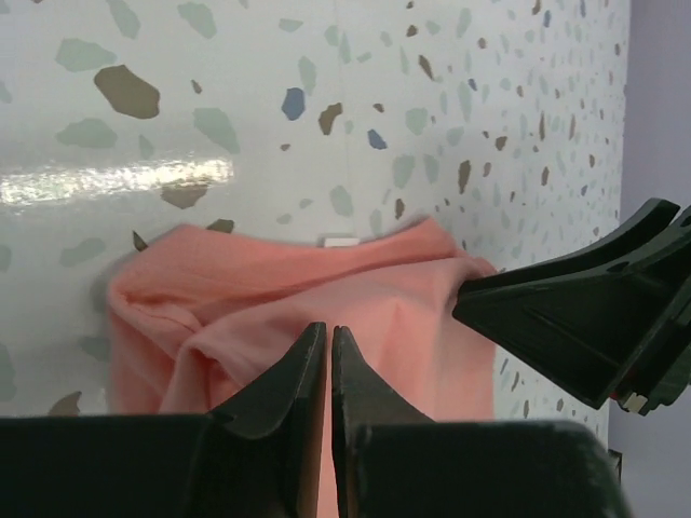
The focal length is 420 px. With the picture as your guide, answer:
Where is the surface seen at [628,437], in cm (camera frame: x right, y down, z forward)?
(45.3, 28.7, 68.1)

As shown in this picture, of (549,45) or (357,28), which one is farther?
(549,45)

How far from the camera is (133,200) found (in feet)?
0.491

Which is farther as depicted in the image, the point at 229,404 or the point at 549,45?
the point at 549,45

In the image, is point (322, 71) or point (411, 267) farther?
point (411, 267)

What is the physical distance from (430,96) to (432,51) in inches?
1.07

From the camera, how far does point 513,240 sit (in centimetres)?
35.9

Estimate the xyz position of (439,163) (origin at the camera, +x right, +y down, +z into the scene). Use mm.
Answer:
(57, -65, 275)

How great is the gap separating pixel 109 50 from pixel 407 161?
0.161m

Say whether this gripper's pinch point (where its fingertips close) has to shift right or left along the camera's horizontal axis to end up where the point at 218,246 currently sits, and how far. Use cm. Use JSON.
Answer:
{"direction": "left", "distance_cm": 4.6}

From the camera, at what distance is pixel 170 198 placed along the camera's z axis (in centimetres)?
15.9

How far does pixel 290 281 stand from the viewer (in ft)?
0.642

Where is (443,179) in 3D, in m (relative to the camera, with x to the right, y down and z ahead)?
(0.060, -0.055, 0.279)

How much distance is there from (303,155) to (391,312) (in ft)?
0.277

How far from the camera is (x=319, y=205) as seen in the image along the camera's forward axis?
0.685 feet

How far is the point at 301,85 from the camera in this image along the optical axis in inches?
7.65

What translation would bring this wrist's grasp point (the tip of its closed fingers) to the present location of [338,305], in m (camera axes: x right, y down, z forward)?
(0.002, -0.006, 0.031)

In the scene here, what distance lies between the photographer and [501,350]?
36.7cm

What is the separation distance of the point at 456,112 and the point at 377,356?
0.178 metres

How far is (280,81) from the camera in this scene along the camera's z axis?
18.6cm

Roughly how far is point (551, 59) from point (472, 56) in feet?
0.447

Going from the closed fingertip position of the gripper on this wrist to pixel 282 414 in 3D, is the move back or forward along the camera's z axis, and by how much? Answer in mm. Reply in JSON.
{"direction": "back", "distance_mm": 76}

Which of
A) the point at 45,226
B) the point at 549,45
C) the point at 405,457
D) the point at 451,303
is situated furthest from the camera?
the point at 549,45

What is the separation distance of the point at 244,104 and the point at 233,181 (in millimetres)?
33

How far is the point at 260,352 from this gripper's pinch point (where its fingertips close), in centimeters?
2.8

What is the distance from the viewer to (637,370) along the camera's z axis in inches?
7.67

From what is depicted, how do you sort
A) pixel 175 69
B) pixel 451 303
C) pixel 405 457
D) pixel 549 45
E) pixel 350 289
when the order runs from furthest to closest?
pixel 549 45, pixel 451 303, pixel 350 289, pixel 175 69, pixel 405 457
